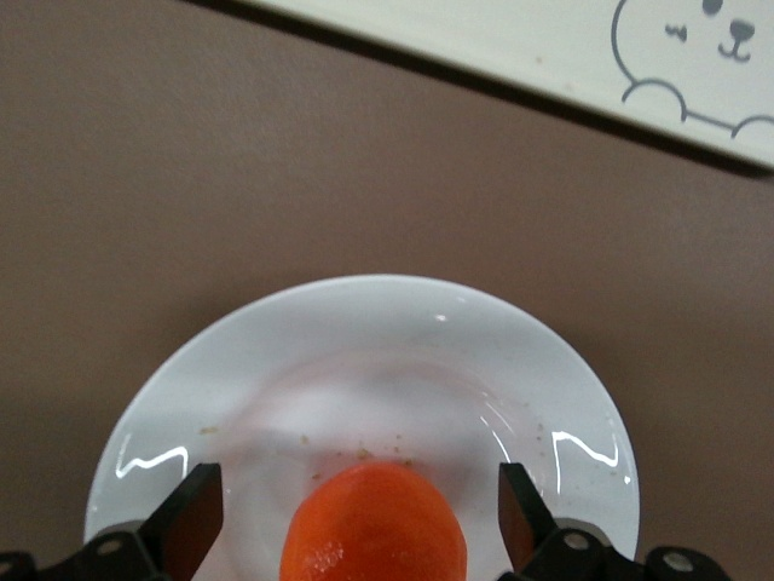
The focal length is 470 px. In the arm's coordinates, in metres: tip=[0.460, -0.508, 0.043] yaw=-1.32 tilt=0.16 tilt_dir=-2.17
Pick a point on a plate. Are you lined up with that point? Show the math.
Plate: at (426, 374)
Where the gripper would land: (356, 411)
Gap right in the image ≈ 0.031 m
Gap up in the image ≈ 0.017 m
Image right, in the arm's axes = (cos(yaw), sin(yaw)) = (cos(-1.32), sin(-1.32)) = (0.248, -0.969)
Image up, in the arm's axes = (-sin(yaw), cos(yaw)) = (0.969, 0.248)
Move = gap right * image right + gap up * image up = 0.031 * (0.248, -0.969) + 0.017 * (0.969, 0.248) = (0.024, -0.026) m
Goal = tip + move = (0.460, -0.508) + (0.024, -0.026) = (0.484, -0.534) m
Distance to move = sqrt(0.024^2 + (-0.026)^2) = 0.035 m
Lined up (within 0.02 m)? 0.035 >= 0.02, so no
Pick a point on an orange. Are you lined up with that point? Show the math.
Orange: at (377, 523)
Where the gripper would land: (356, 411)
Gap right in the image ≈ 0.005 m
Gap up in the image ≈ -0.014 m
Image right, in the arm's axes = (cos(yaw), sin(yaw)) = (cos(-1.32), sin(-1.32)) = (0.248, -0.969)
Image up, in the arm's axes = (-sin(yaw), cos(yaw)) = (0.969, 0.248)
Move = gap right * image right + gap up * image up = 0.005 * (0.248, -0.969) + (-0.014) * (0.969, 0.248) = (-0.012, -0.008) m
Goal = tip + move = (0.460, -0.508) + (-0.012, -0.008) = (0.448, -0.516) m
Distance to move = sqrt((-0.012)^2 + (-0.008)^2) = 0.014 m
Lined up (within 0.02 m)? 0.014 < 0.02, so yes
